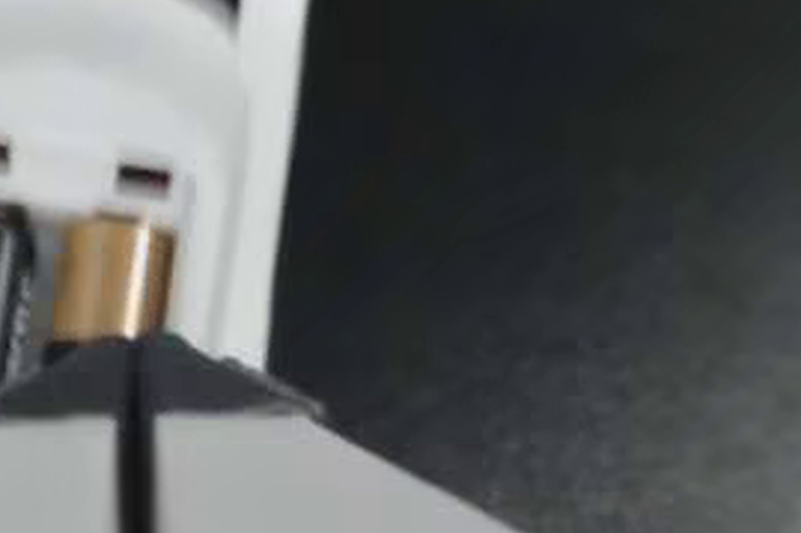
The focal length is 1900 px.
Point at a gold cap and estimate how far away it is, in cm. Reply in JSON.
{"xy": [117, 263], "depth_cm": 22.4}
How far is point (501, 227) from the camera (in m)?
0.263
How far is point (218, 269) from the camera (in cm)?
24.1
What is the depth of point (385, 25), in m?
0.267
